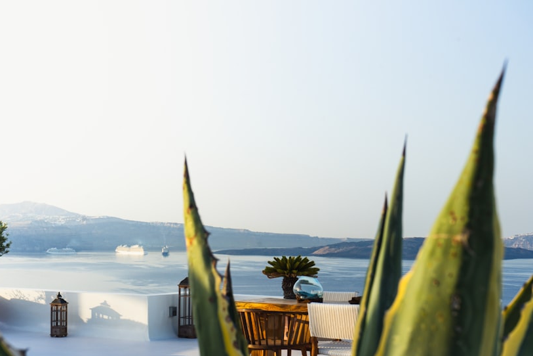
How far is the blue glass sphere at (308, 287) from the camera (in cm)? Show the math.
Opposite edges: (292, 289), (323, 289)
Actual size ≈ 24.0 cm
Apparent size = 323 − 292 = 31 px
Focal length ≈ 590 px
Distance = focal length × actual size / apparent size = 590 × 24.0 / 31 = 456.8 cm
